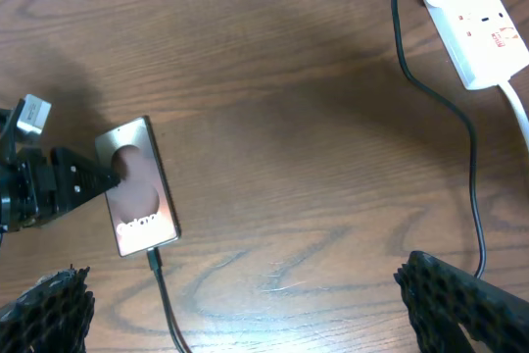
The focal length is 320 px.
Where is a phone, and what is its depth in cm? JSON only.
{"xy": [141, 209], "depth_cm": 38.7}
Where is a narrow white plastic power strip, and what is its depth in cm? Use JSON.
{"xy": [485, 45], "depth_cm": 34.7}
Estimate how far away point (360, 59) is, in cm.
39.3
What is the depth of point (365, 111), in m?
0.376
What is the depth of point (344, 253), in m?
0.344
